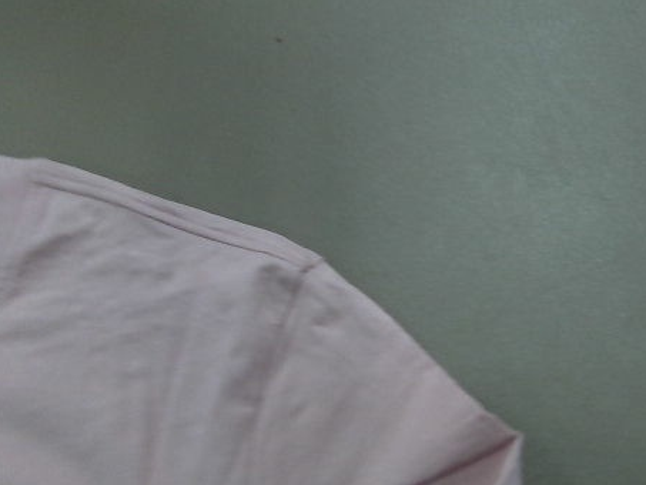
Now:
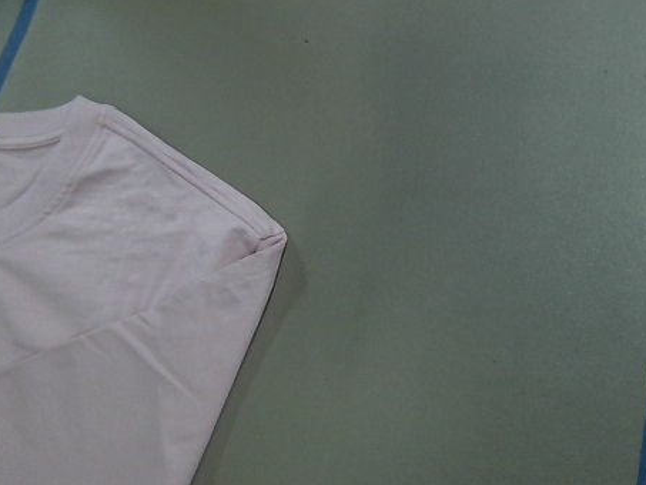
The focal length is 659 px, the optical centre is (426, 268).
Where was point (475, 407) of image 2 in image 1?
[635, 406]
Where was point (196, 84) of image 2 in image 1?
[154, 113]
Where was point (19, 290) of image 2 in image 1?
out of view
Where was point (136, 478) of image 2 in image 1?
out of view
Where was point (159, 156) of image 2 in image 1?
[128, 205]
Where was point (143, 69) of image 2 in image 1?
[77, 108]
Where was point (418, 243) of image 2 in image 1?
[496, 234]
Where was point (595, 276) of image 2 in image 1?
out of view
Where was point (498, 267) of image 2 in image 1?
[600, 239]
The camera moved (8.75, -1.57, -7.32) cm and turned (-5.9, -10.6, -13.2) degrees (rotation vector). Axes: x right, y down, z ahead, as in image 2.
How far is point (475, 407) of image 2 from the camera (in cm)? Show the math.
In image 1: (635, 406)
Lens distortion: small
Without the rotation = (635, 406) rotated by (5.9, 10.6, 13.2) degrees = (740, 405)
Shift in x = 740 − 475 = 265 px
Pixels from centre = 740 − 426 = 314 px
Depth = (focal length × move right − pixels from centre × move ahead) ÷ shift = (659 × 8.75 − 314 × (-7.32)) ÷ 265 = (5766.25 − (-2298.48)) ÷ 265 = 8064.73 ÷ 265 = 30.4 cm
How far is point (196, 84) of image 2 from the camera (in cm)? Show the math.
In image 1: (154, 113)
Lens distortion: small
Without the rotation = (154, 113) rotated by (5.9, 10.6, 13.2) degrees = (329, 6)
Shift in x = 329 − 196 = 133 px
Pixels from centre = 329 − 426 = -97 px
Depth = (focal length × move right − pixels from centre × move ahead) ÷ shift = (659 × 8.75 − (-97) × (-7.32)) ÷ 133 = (5766.25 − 710.04) ÷ 133 = 5056.21 ÷ 133 = 38.0 cm
